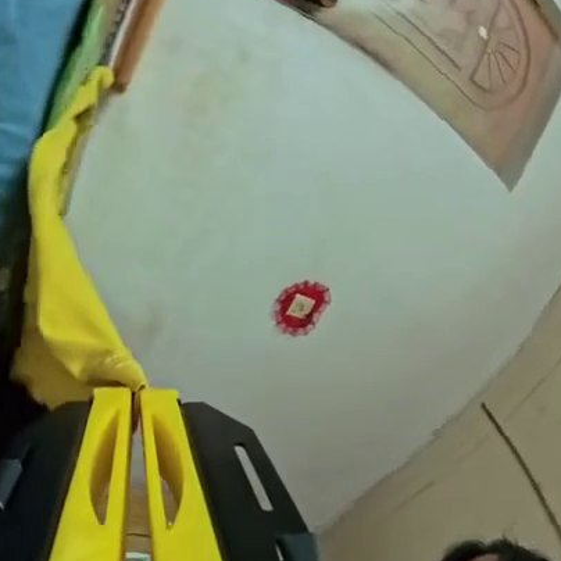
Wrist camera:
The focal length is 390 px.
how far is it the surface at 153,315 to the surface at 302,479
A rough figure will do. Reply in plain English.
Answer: The distance from the surface at 153,315 to the surface at 302,479 is 6 feet.
